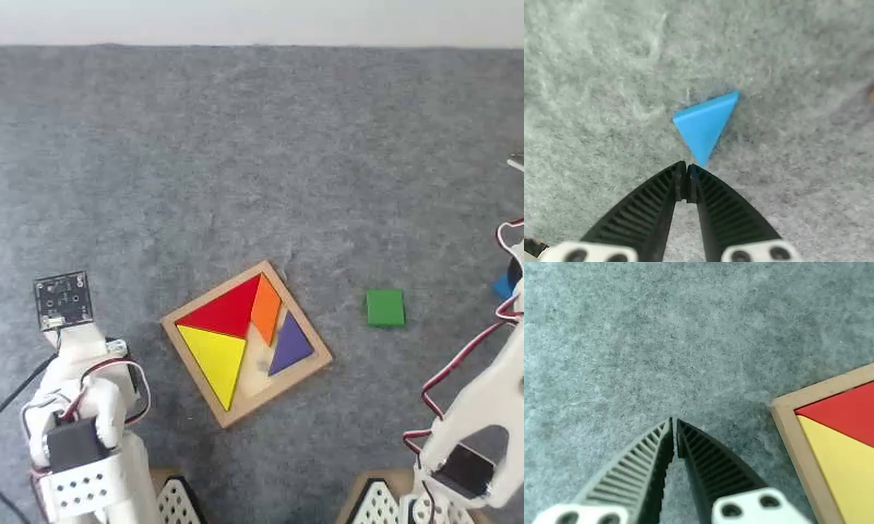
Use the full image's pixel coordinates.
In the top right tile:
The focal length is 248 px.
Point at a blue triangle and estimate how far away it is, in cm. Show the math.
Pixel: (707, 122)
Opposite edges: (682, 110), (722, 130)
Span in the image = √((722 - 682)² + (130 - 110)²) = 45 px
Physical span ≈ 2.3 cm
Depth = focal length · physical span / span in the image = 248 · 2.3 / 45 = 12.7 cm
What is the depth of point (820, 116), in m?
0.122
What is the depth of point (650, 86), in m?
0.128
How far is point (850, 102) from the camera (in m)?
0.116
